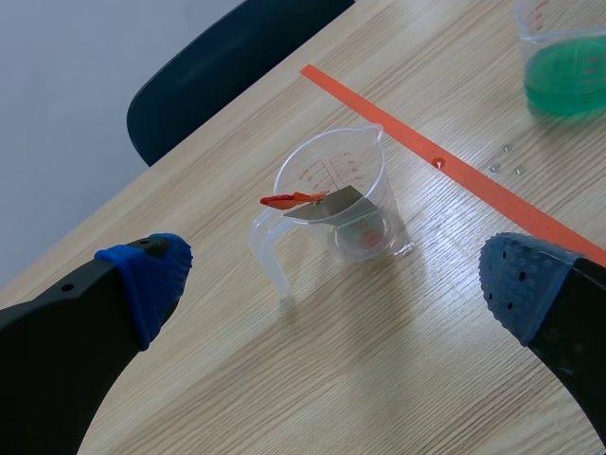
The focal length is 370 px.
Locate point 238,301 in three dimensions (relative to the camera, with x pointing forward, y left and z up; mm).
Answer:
(371, 68, -66)

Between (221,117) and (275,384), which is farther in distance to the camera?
(221,117)

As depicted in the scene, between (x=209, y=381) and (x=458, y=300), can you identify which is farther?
(x=209, y=381)

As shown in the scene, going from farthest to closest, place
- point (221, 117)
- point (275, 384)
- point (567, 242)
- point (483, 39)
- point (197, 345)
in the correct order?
point (221, 117), point (483, 39), point (197, 345), point (275, 384), point (567, 242)

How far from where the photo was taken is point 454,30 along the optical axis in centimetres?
44.7

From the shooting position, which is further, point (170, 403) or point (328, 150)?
point (170, 403)

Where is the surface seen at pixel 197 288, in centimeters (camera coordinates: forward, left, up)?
(40.8, 11.9, -5.8)

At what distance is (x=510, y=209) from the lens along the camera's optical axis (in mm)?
295

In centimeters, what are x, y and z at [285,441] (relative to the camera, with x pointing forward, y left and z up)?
(27.9, 1.6, -15.5)

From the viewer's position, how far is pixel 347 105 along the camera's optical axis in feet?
1.517

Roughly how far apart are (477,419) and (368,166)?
201 mm

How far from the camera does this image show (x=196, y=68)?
61.4 cm

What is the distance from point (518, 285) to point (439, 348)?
189 mm

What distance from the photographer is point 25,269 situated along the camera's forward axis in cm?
61.4

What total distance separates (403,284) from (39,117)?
2.629 feet

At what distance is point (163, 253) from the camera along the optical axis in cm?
10.0

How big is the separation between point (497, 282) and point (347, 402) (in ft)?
0.674

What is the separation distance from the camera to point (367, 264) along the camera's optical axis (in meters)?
0.327

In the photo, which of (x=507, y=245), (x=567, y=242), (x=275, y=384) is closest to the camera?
(x=507, y=245)

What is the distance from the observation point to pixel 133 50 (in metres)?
0.985

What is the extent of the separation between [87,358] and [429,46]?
0.495 metres

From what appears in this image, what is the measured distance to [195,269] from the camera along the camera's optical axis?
0.426 metres

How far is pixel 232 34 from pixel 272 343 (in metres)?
0.523
